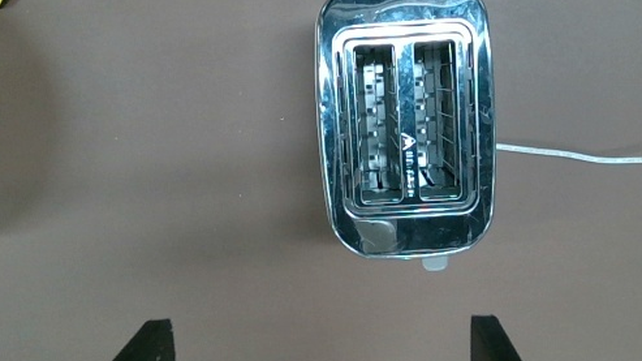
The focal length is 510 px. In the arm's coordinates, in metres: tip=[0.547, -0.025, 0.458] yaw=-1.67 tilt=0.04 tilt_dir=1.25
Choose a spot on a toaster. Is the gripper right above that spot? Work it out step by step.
Toaster: pixel (409, 134)
Spot straight below the gripper: (353, 176)
Gap right in the picture ≈ 0.049 m
Gap up in the picture ≈ 0.036 m
Picture right, in the arm's axes = (cos(yaw), sin(yaw)) = (cos(-1.67), sin(-1.67)) = (-0.099, -0.995)
Picture up, in the arm's axes = (-sin(yaw), cos(yaw)) = (0.995, -0.099)
Move = gap right * picture right + gap up * picture up = 0.049 * (-0.099, -0.995) + 0.036 * (0.995, -0.099) = (0.031, -0.052) m
Goal = tip + move = (0.547, -0.025) + (0.031, -0.052) = (0.578, -0.077) m
Length of the move = sqrt(0.031^2 + (-0.052)^2) = 0.061 m
Lined up (within 0.02 m)? 0.061 >= 0.02, so no
